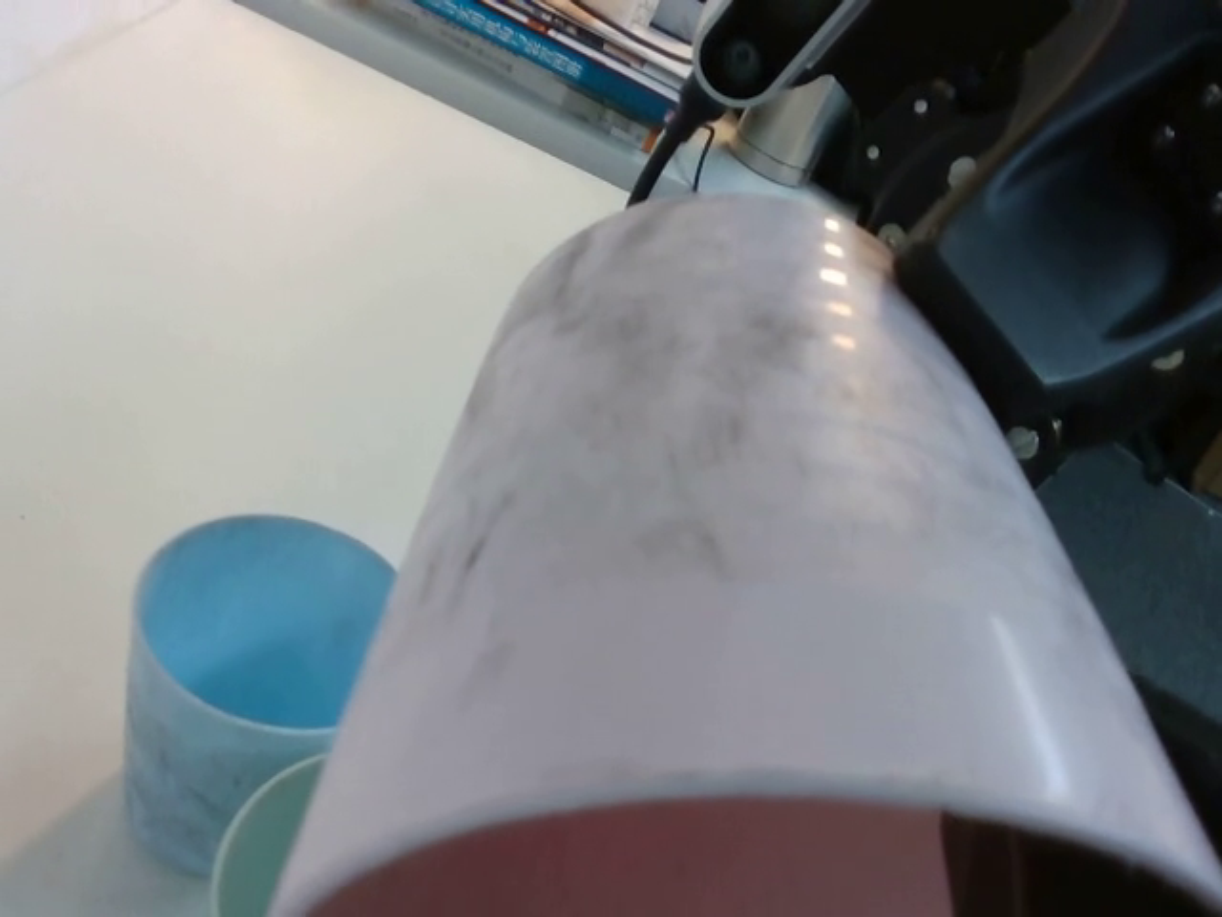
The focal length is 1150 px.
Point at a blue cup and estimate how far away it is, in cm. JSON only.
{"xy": [249, 671], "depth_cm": 36.6}
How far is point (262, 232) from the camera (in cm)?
71.7
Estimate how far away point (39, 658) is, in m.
0.405
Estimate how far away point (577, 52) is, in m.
1.175
